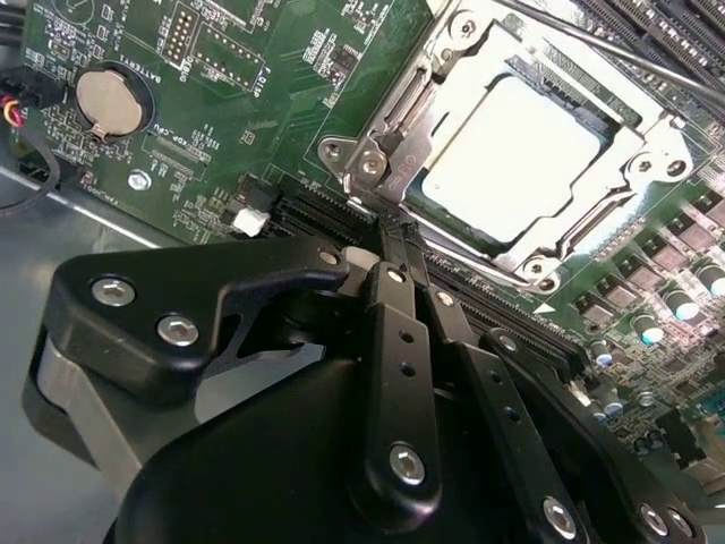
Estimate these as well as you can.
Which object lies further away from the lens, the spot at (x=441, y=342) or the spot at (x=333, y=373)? the spot at (x=441, y=342)
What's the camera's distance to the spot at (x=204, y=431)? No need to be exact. ~62 mm
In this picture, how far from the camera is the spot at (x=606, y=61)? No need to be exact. ~124 mm
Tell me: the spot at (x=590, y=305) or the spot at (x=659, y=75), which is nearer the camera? the spot at (x=659, y=75)
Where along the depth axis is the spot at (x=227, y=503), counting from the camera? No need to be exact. ~54 mm
